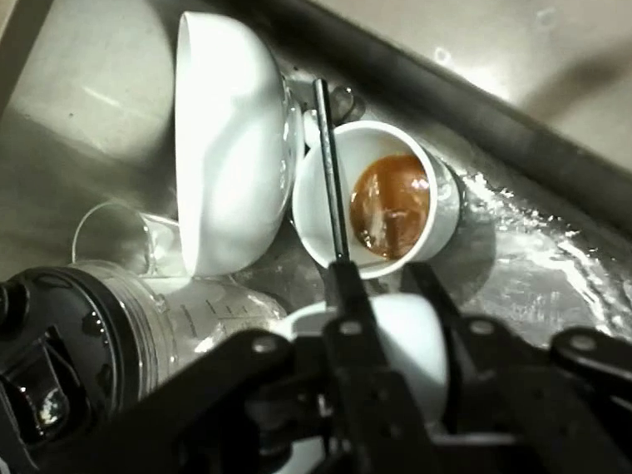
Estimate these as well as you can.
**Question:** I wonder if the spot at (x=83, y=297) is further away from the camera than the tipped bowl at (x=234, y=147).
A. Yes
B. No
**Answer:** B

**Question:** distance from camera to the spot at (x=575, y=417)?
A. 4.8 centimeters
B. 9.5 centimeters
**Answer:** B

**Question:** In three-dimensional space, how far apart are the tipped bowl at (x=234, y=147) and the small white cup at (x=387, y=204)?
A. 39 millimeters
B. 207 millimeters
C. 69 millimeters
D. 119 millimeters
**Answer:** D

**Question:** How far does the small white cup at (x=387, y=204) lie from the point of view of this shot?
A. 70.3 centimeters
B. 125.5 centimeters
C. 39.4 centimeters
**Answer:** C

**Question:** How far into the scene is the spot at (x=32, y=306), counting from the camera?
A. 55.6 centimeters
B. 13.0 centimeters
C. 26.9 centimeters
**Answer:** C

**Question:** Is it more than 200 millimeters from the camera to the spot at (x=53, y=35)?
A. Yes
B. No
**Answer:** A

